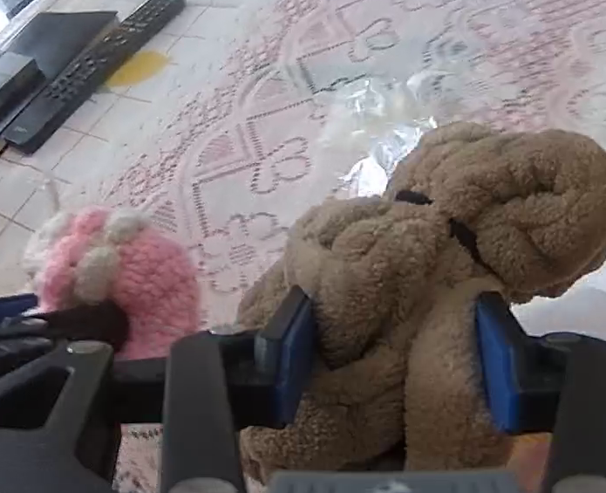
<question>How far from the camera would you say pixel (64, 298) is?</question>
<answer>Approximately 0.210 meters.</answer>
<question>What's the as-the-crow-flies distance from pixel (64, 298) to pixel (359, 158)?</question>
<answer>My estimate is 0.237 meters.</answer>
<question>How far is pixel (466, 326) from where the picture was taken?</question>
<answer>Maybe 0.123 meters.</answer>
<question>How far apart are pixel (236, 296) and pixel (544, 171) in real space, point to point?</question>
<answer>It's about 0.247 meters.</answer>
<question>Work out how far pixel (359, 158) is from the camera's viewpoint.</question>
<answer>Maybe 0.403 meters.</answer>
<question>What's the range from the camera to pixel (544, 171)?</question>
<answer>Somewhere near 0.138 meters.</answer>
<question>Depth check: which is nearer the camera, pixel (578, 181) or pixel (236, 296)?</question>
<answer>Going with pixel (578, 181).</answer>
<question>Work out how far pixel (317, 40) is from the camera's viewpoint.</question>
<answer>I'd estimate 0.496 meters.</answer>
